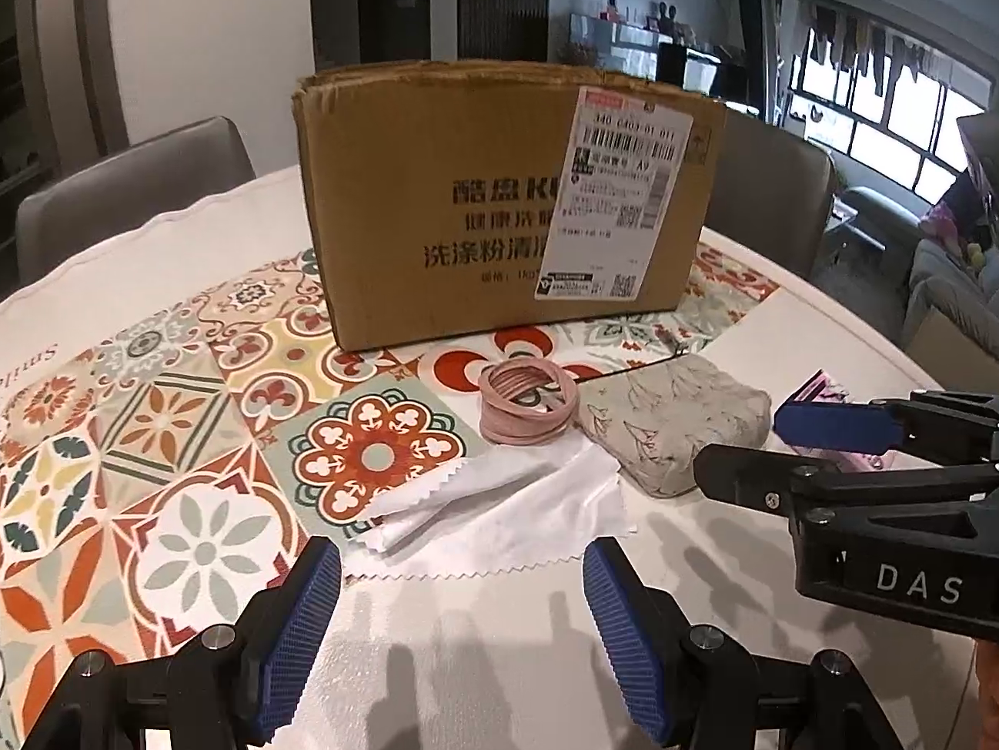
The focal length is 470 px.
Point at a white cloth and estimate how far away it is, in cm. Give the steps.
Location: (516, 507)
Opposite edges: (467, 459), (494, 571)
Apparent span = sqrt((494 - 467)^2 + (571 - 459)^2) = 115 px
Actual span: about 4.5 cm
Depth = focal length * actual span / apparent span = 470 * 4.5 / 115 = 18.4 cm
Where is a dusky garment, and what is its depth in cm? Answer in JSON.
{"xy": [653, 416], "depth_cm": 20.5}
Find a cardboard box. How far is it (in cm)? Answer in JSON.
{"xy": [430, 169], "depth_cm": 19.4}
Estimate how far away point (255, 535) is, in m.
0.183
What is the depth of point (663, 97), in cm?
18.4
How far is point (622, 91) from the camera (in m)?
0.179
